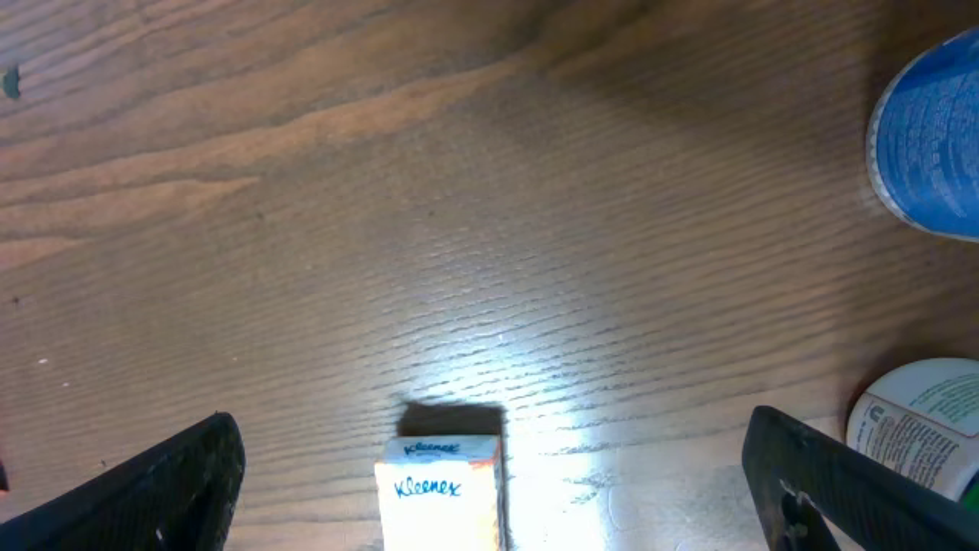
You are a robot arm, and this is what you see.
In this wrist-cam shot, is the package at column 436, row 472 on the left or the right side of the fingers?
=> Left.
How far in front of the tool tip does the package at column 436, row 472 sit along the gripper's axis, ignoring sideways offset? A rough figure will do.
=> 8 centimeters.
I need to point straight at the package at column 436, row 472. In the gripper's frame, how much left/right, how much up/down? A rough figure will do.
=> 2 centimeters left; 9 centimeters down.
